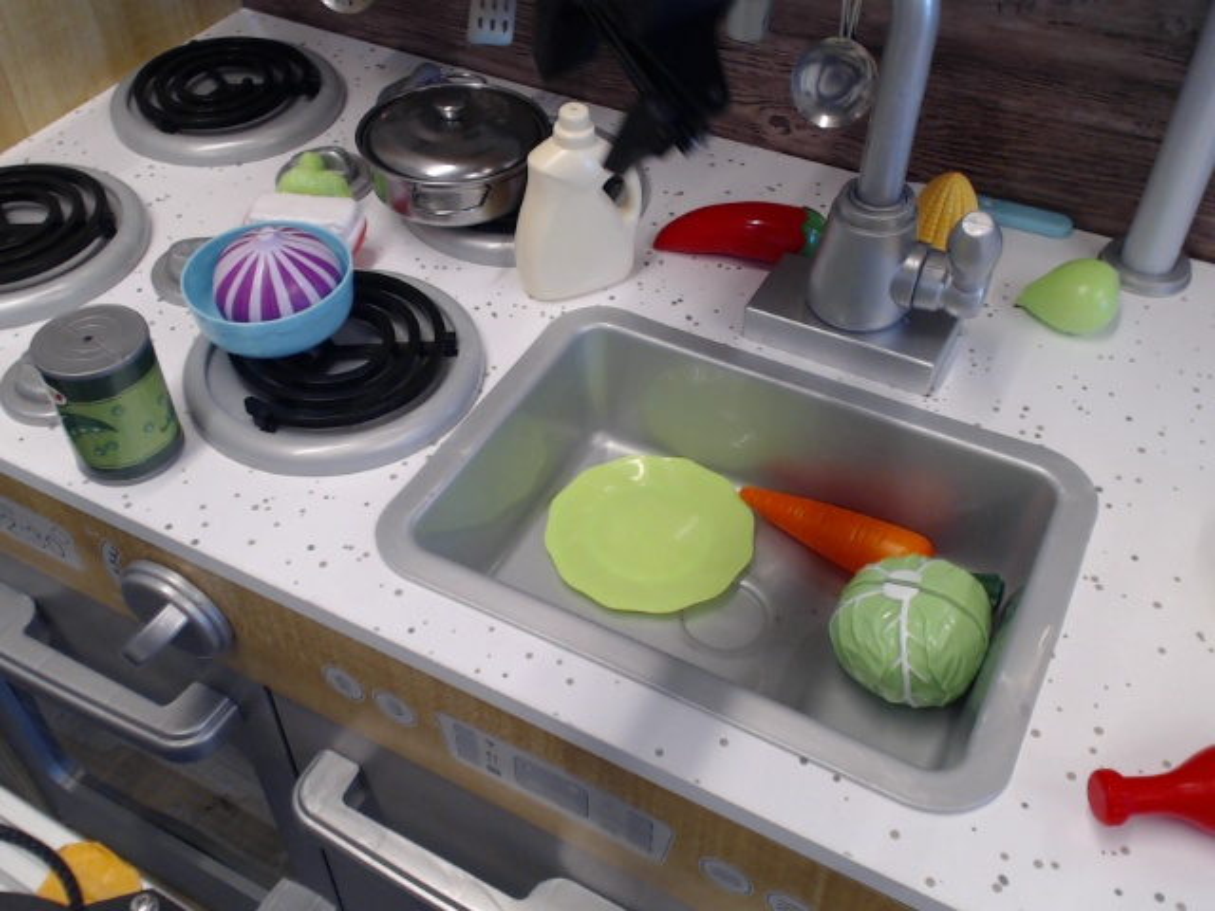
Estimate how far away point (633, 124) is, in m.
0.429
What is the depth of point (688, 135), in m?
0.420
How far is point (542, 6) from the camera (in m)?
0.443
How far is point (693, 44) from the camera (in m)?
0.409
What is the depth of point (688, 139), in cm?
42.1
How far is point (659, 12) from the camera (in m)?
0.396
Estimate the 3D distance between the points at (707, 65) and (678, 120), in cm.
2.2
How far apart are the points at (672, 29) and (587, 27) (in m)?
0.069
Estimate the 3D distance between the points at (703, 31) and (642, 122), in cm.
3.8
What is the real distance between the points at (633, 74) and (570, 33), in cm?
4.8
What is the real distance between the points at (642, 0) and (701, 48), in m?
0.029
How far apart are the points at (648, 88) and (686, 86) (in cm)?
2.8
